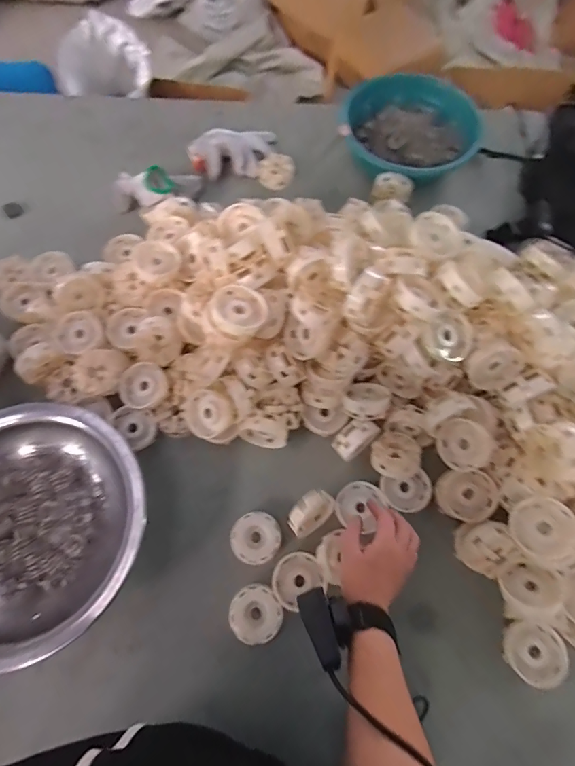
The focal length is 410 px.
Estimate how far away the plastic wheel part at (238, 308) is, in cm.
51.9
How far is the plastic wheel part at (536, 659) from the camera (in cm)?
50.5
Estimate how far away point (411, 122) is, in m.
0.743
